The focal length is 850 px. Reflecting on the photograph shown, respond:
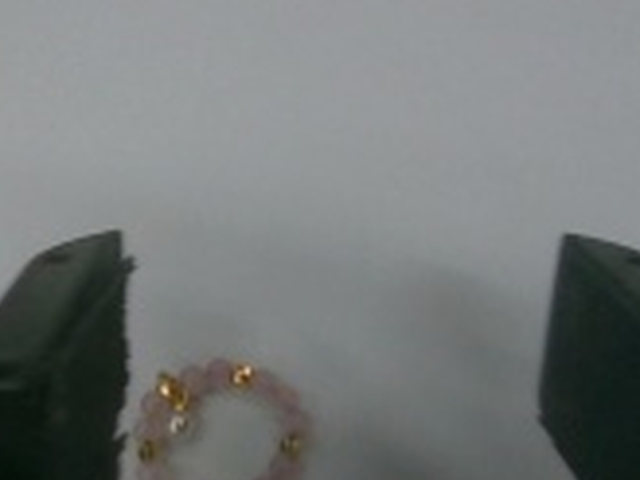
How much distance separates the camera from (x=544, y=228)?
15.1 centimetres

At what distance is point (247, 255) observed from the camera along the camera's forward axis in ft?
0.488

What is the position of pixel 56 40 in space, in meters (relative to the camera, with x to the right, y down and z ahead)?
(-0.057, -0.043, 0.178)

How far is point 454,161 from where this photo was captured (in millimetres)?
159

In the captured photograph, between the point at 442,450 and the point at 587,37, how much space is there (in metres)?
0.093

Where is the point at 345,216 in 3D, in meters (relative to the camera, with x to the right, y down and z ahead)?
(0.004, -0.004, 0.153)

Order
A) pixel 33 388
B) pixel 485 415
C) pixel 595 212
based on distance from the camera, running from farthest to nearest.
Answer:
1. pixel 595 212
2. pixel 485 415
3. pixel 33 388

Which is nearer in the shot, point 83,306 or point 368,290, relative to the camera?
point 83,306

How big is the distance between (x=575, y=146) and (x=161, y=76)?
8.2cm

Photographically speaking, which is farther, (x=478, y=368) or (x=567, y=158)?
(x=567, y=158)

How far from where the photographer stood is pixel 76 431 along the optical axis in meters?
0.075

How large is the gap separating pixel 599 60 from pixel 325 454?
0.319 ft

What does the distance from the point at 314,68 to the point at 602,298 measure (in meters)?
0.099

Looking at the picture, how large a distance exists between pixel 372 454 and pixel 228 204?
0.053 metres

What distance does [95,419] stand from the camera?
82 millimetres

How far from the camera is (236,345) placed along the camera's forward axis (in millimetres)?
139

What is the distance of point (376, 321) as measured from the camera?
0.464 feet

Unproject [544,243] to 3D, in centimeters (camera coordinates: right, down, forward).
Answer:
(3.8, 0.1, 14.9)

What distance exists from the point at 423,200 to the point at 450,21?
0.152ft

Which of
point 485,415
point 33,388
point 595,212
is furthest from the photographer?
point 595,212

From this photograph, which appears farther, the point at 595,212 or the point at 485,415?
the point at 595,212

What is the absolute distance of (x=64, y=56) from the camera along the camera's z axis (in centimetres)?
17.6

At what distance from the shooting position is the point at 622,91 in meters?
0.168
